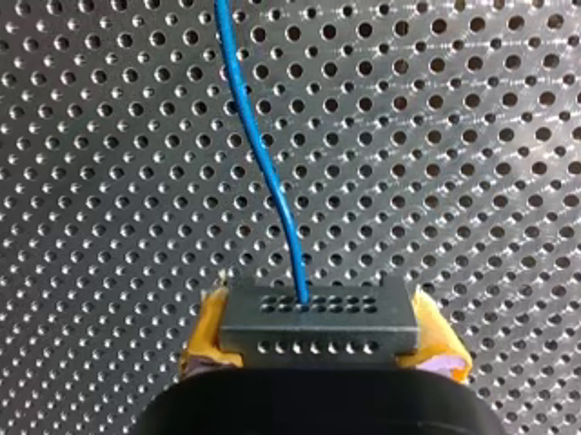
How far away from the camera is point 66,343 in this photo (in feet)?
1.37

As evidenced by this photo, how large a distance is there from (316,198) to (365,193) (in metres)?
0.03

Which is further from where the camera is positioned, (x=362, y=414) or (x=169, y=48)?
(x=169, y=48)

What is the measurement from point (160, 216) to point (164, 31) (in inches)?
4.57

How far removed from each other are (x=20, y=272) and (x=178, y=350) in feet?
0.41

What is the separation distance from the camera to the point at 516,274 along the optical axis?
1.120ft

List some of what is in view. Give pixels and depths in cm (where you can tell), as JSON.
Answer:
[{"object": "black connector", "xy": [318, 318], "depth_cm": 11.4}, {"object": "blue cable", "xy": [264, 154]}]

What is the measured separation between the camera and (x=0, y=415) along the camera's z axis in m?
0.46

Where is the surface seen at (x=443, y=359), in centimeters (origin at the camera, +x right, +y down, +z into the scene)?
(3.2, 2.9, 11.1)

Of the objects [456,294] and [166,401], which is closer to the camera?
[166,401]

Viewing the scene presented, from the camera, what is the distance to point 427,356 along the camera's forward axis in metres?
0.11

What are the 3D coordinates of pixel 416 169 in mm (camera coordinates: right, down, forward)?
(76, -29, 328)

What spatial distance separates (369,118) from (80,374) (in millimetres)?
296

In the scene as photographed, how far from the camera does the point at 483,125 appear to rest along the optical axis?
1.025 feet

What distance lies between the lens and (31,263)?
0.40 m

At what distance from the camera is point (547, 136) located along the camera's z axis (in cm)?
31.1

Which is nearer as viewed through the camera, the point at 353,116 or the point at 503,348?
the point at 353,116

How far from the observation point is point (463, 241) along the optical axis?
33.9 cm
